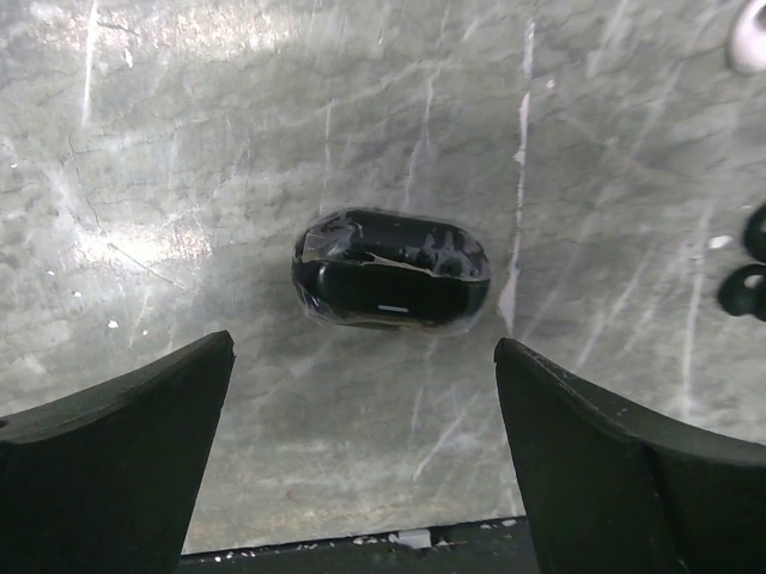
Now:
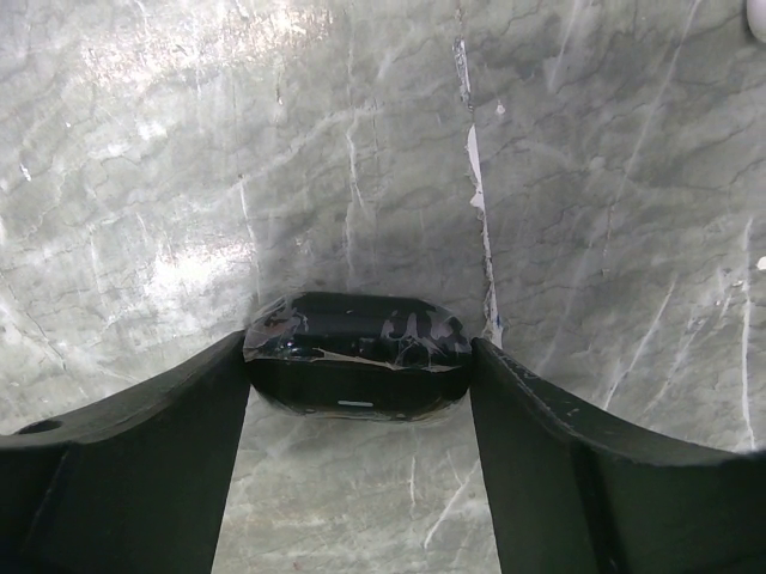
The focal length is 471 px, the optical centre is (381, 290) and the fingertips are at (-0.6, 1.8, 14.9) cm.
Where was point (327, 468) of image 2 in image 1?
[342, 391]
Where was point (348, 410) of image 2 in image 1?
[385, 315]
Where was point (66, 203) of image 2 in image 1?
[160, 96]
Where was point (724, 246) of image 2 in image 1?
[690, 225]
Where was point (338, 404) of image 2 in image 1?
[377, 309]
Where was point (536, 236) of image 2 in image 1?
[558, 194]
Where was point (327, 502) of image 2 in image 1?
[334, 427]
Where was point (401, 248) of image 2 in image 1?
[452, 187]
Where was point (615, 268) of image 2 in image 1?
[612, 231]
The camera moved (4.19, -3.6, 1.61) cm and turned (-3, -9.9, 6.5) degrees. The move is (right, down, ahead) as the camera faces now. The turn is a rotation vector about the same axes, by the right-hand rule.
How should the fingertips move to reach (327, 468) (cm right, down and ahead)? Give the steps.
In image 1: (342, 391)
Lens distortion: small
With the camera's turn undone = (342, 391) rotated by (3, 9.9, -6.5) degrees = (434, 365)
Shift in x = 434 - 327 = 107 px
Pixels from centre = 434 - 381 = 53 px
Depth = (focal length * move right - pixels from centre * move ahead) / shift = (471 * 4.19 - 53 * 1.61) / 107 = (1973.49 - 85.33) / 107 = 1888.16 / 107 = 17.6 cm
Right of the camera = (x - centre x) * depth / focal length = (327 - 381) * 17.6 / 471 = -2.0 cm
Down from the camera = (y - centre y) * depth / focal length = (468 - 290) * 17.6 / 471 = 6.7 cm
From the fingertips = (right, down, depth) - fingertips = (-2.0, 6.7, 17.6) - (-0.6, 1.8, 14.9) = (-1.4, 4.9, 2.7) cm
Is that point where the fingertips would close? no
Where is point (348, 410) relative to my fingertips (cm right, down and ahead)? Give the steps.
In image 1: (385, 315)
Lens distortion: small
With the camera's turn undone = (385, 315) rotated by (3, 9.9, -6.5) degrees = (469, 285)
Shift in y = 285 - 410 = -125 px
Pixels from centre = 285 - 290 = -5 px
Depth = (focal length * move down - pixels from centre * move ahead) / shift = (471 * (-3.6) - (-5) * 1.61) / (-125) = (-1695.6 - (-8.05)) / (-125) = -1687.55 / (-125) = 13.5 cm
Right of the camera = (x - centre x) * depth / focal length = (348 - 381) * 13.5 / 471 = -0.9 cm
Down from the camera = (y - centre y) * depth / focal length = (410 - 290) * 13.5 / 471 = 3.4 cm
From the fingertips = (right, down, depth) - fingertips = (-0.9, 3.4, 13.5) - (-0.6, 1.8, 14.9) = (-0.3, 1.6, -1.4) cm
Is that point where the fingertips would close? yes
